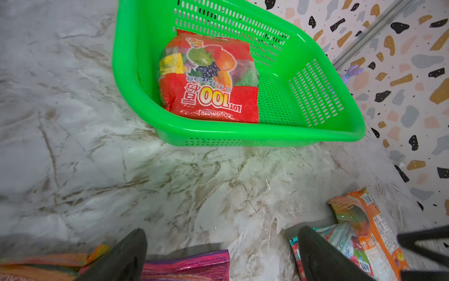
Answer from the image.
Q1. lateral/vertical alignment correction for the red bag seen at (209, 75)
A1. 0.016 meters left, 0.072 meters up

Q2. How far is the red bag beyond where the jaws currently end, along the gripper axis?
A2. 0.166 meters

